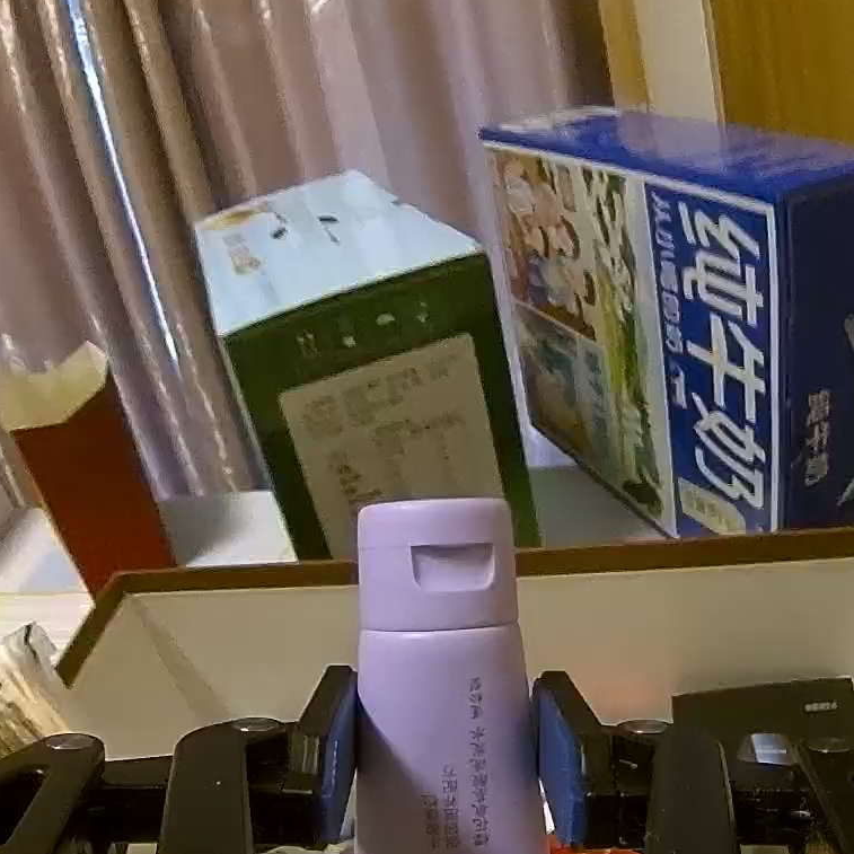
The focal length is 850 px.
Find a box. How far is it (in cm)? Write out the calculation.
Location: (357, 315)
Endpoints: (240, 396), (505, 345)
Size in pixels = √((505 - 240)² + (396 - 345)²) = 270 px
Real size ≈ 12.5 cm
Distance = focal length × real size / size in pixels = 850 × 12.5 / 270 = 39.4 cm
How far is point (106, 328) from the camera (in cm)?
144.4
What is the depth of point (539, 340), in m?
0.558
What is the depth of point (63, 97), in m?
1.208
